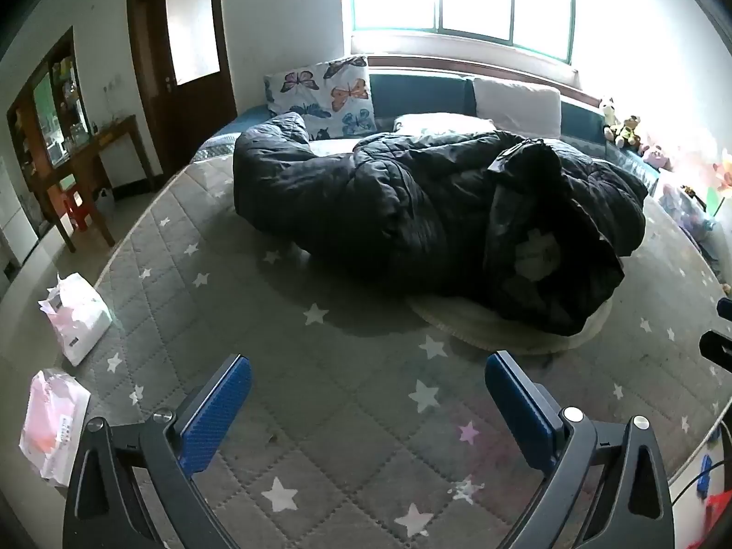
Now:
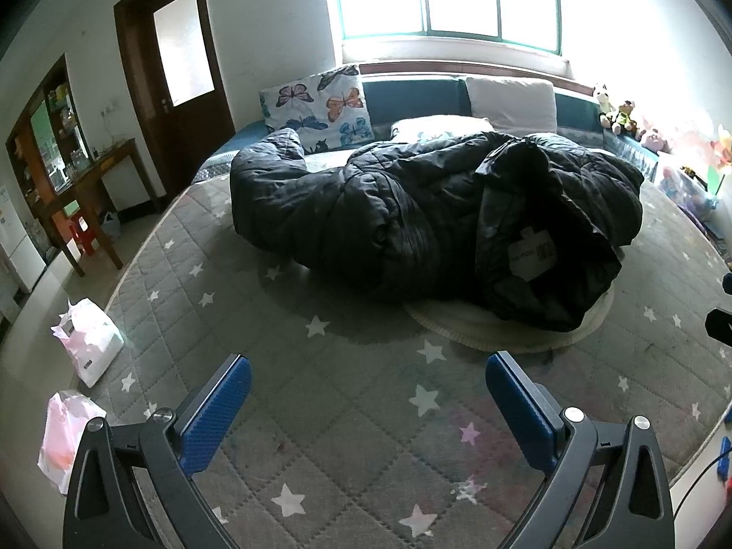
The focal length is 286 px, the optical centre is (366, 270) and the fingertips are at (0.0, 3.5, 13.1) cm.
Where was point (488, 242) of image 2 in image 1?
[498, 240]
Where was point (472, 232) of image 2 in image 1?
[481, 229]
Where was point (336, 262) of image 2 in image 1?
[341, 250]
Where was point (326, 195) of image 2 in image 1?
[335, 179]
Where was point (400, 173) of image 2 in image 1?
[411, 164]
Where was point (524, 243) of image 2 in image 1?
[530, 245]
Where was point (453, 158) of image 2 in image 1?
[464, 153]
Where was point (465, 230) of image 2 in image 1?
[474, 226]
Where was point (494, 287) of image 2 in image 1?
[502, 285]
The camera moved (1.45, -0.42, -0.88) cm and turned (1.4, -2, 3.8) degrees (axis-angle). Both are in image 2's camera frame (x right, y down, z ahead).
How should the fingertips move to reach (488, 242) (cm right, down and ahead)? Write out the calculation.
Match in image 1: (498, 240)
Lens distortion: too large to triangulate
Depth by eye ≈ 23.7 cm
Right of the camera ≈ 10.8 cm
Down from the camera ≈ -2.5 cm
From the fingertips = (right, down, depth) − fingertips = (10.8, -2.5, 23.7) − (0.0, 3.5, 13.1) = (10.8, -6.0, 10.6) cm
Between the fingers? no
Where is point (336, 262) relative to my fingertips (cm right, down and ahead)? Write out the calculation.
Match in image 1: (341, 250)
Lens distortion: small
Corrected for the turn = (341, 250) rotated by (-1.4, 2, -3.8) degrees = (350, 258)
Disparity in x = 350 − 336 = 14 px
Pixels from centre = 350 − 366 = -16 px
Depth = (focal length × move right − pixels from centre × move ahead) ÷ disparity = (286 × 1.45 − (-16) × (-0.88)) ÷ 14 = (414.7 − 14.08) ÷ 14 = 400.62 ÷ 14 = 28.6 cm
Right of the camera = (x − centre x) × depth ÷ focal length = (336 − 366) × 28.6 ÷ 286 = -3.0 cm
Down from the camera = (y − centre y) × depth ÷ focal length = (262 − 270) × 28.6 ÷ 286 = -0.8 cm
From the fingertips = (right, down, depth) − fingertips = (-3.0, -0.8, 28.6) − (0.0, 3.5, 13.1) = (-3.0, -4.3, 15.5) cm
Between the fingers? no
